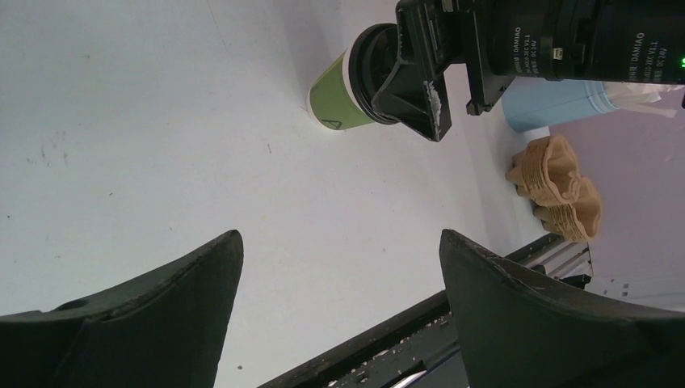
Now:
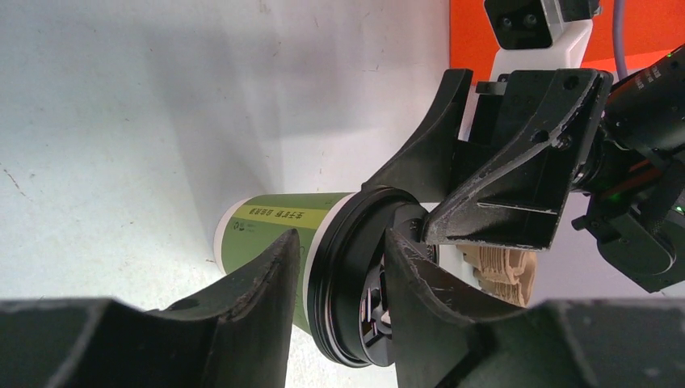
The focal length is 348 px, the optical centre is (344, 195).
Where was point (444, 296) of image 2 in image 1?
on the gripper
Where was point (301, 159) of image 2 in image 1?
hidden
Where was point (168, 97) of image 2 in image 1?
[282, 22]
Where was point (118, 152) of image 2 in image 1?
[260, 42]
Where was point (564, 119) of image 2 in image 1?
out of view
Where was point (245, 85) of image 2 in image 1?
[320, 22]
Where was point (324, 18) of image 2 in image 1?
out of view
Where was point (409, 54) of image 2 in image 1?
hidden
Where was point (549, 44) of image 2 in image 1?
out of view
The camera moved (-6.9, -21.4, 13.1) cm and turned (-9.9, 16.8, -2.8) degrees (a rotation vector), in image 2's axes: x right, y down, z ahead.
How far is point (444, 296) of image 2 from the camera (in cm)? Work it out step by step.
Match in image 1: it moves with the camera, so can't triangulate
Depth by eye ~ 7.8 cm
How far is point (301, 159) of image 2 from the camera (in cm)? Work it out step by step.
Match in image 1: hidden, so can't triangulate
Depth by eye ~ 27.3 cm
